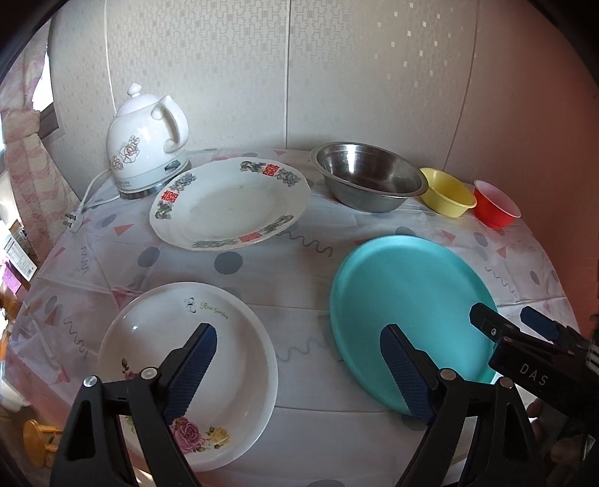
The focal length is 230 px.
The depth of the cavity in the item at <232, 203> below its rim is 30 millimetres.
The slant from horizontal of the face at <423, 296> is 1°.
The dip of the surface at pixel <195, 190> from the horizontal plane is 40°.
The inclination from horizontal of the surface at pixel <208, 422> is 6°.
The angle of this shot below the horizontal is 45°.
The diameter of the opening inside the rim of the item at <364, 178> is 154 millimetres.
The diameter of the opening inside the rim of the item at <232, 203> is 183 millimetres.
